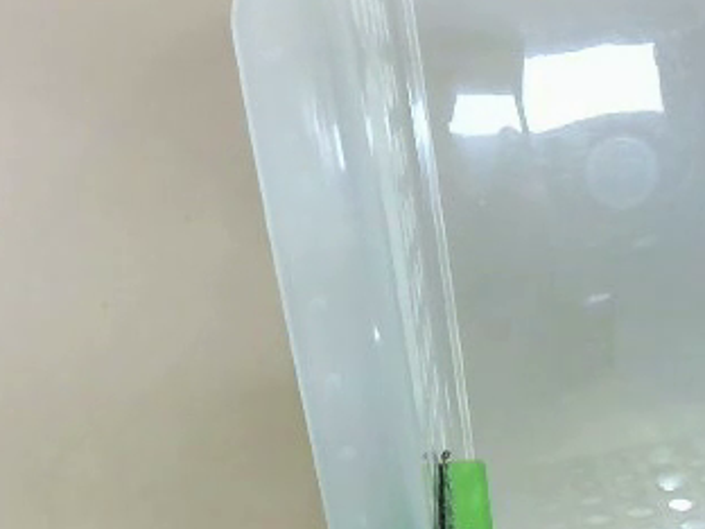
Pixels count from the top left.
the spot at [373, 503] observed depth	4 in
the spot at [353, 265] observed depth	4 in
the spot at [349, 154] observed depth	4 in
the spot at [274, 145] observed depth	4 in
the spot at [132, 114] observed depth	9 in
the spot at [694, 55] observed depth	7 in
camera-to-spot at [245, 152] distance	9 in
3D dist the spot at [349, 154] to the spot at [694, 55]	5 in
